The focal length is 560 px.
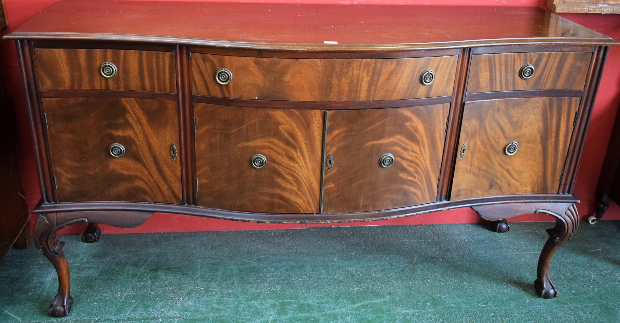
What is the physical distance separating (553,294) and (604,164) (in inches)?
30.6

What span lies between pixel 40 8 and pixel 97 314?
1149mm

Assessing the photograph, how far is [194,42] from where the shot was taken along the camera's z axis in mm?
1577

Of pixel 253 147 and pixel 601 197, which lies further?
pixel 601 197

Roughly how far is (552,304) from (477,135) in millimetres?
809

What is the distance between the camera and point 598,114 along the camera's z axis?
2.51 meters

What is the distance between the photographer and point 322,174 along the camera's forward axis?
5.86 feet

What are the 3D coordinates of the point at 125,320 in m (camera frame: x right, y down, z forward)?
(-0.66, 0.56, 1.98)

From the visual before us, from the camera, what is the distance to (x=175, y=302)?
2.08 metres

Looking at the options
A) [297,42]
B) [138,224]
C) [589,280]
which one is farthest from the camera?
[589,280]

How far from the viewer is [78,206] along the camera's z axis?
1.83 metres

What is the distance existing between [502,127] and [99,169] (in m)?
1.31

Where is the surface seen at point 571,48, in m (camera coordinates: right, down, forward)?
(0.82, -0.35, 1.75)

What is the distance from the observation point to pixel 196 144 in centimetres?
174

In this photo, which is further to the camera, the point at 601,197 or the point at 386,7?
the point at 601,197

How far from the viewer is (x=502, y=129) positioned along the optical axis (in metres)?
1.83

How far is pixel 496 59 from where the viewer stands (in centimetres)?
173

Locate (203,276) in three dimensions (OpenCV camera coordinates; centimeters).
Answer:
(-42, 46, 223)

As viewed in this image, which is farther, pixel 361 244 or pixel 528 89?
pixel 361 244

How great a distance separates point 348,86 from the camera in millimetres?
1655

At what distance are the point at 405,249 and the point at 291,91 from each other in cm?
111

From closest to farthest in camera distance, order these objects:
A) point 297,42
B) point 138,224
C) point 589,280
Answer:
point 297,42 < point 138,224 < point 589,280

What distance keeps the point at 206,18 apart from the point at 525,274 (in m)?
1.62
